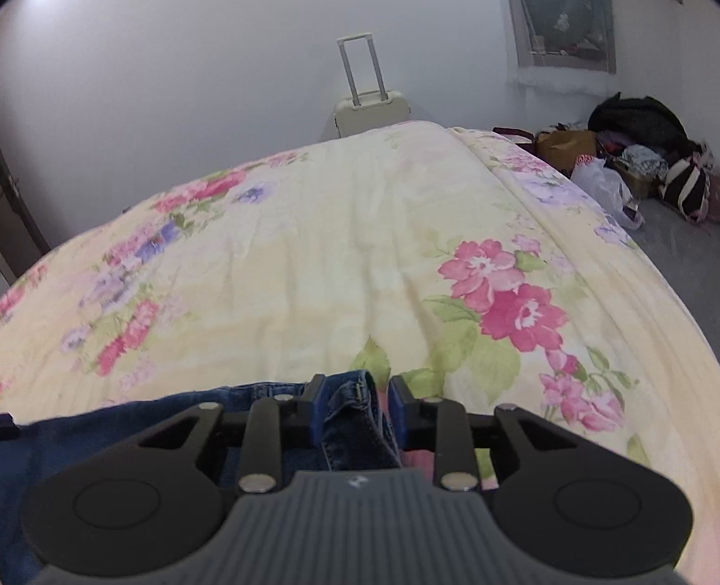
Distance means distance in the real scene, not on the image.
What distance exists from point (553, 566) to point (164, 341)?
0.360 metres

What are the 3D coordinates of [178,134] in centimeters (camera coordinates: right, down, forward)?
(-101.1, -89.0, 158.7)

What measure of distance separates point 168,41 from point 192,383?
1936 mm

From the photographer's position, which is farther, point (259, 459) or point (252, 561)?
point (259, 459)

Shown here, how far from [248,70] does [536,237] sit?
5.671 ft

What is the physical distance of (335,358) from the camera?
250mm

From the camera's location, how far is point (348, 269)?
324mm

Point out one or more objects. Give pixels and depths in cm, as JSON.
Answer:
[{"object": "cream suitcase", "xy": [370, 110], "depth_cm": 145.1}, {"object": "jeans", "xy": [110, 429], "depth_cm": 18.9}]

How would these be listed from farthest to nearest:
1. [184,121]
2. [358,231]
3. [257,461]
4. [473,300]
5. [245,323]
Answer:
[184,121]
[358,231]
[245,323]
[473,300]
[257,461]

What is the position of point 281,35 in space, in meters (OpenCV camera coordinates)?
(-0.388, -1.281, 1.334)

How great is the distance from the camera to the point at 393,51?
4.683 ft

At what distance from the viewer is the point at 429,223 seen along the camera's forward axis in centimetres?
34.4

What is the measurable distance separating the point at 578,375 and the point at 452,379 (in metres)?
0.080

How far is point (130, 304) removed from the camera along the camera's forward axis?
0.389 m

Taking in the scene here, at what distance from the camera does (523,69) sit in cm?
149.3

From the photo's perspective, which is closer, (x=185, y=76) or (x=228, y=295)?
(x=228, y=295)

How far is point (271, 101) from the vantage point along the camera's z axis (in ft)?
5.094

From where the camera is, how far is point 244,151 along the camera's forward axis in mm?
1703
